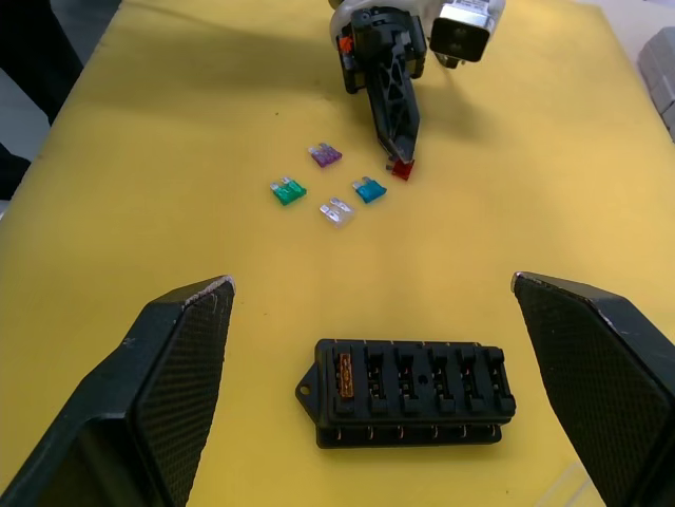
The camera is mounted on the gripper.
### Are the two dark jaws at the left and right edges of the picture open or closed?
Open, wide apart

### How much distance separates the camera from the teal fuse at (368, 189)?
27.3cm

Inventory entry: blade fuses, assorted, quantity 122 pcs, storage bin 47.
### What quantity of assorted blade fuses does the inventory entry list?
The entry lists 122 pcs of assorted blade fuses.

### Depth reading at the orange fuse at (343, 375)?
18.5cm

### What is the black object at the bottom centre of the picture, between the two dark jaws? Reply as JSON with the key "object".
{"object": "fuse holder"}

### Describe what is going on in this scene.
A robot gripper is held over a yellow work surface, with a black fuse holder between its jaws and several small coloured blade fuses lying farther away. At the top, another black gripper is reaching down to a small red piece.

